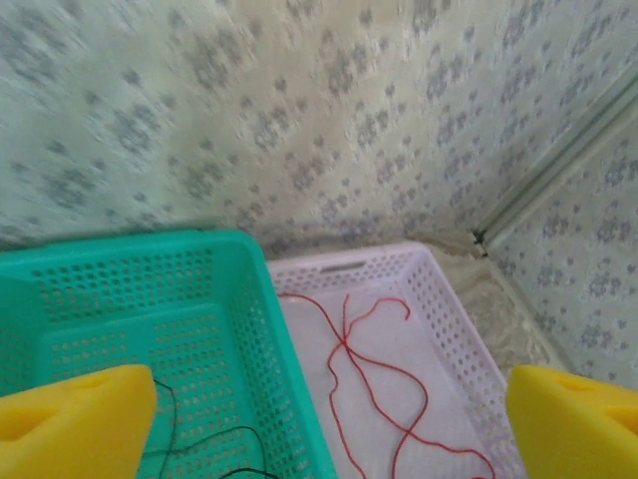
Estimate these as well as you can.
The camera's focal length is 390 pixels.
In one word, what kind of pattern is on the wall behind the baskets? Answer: Floral
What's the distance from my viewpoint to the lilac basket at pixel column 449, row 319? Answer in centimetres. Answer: approximately 51.4 centimeters
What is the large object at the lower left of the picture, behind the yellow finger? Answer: It is a green plastic basket with rows of small holes.
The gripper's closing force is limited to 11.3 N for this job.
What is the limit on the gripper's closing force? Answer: 11.3 N
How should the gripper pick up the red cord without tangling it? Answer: Pinch one strand and lift slowly.
